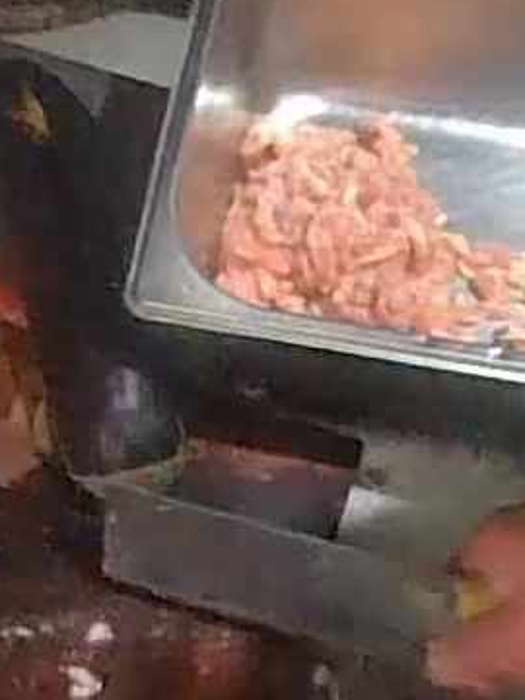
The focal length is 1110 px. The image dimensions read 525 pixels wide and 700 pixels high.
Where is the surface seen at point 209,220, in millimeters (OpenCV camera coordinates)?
(-30, -71, 636)

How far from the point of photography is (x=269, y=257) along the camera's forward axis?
2.013ft

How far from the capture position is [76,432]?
582mm

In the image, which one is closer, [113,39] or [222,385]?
[222,385]

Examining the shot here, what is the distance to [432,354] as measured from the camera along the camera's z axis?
19.09 inches

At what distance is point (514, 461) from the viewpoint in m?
0.601

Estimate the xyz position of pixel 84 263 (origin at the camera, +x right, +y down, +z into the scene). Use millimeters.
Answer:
(-101, -48, 633)

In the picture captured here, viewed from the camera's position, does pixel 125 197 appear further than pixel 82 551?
Yes

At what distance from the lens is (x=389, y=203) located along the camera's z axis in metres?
0.628

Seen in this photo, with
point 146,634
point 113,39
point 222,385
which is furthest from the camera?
point 113,39

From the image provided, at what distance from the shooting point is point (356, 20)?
0.668m

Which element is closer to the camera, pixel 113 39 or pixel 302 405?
pixel 302 405

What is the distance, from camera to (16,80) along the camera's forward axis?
632 millimetres

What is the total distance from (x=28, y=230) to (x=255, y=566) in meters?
0.235

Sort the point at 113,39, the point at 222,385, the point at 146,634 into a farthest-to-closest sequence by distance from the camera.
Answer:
the point at 113,39 → the point at 222,385 → the point at 146,634

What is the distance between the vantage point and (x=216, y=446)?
1.921ft

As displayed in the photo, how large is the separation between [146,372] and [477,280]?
20.1cm

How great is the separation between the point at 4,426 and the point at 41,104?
18.3 cm

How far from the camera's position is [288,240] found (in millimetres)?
609

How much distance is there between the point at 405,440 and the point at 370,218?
0.119 meters

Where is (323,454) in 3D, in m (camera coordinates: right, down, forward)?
(0.033, 0.057, 0.604)

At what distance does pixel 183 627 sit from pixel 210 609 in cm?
1.6

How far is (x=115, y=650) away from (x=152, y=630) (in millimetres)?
21
